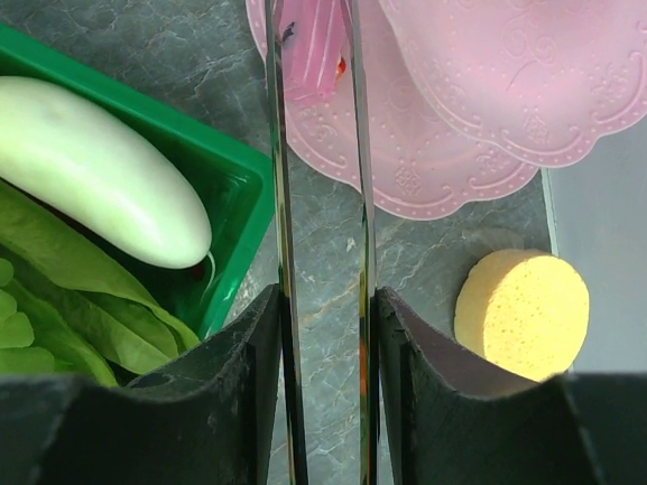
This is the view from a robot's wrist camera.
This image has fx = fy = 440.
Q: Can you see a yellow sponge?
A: yes
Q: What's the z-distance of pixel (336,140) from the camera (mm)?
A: Along the camera's viewing axis, pixel (336,140) is 305 millimeters out.
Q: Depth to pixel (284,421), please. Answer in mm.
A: Measured from the camera, pixel (284,421) is 322 millimeters away.
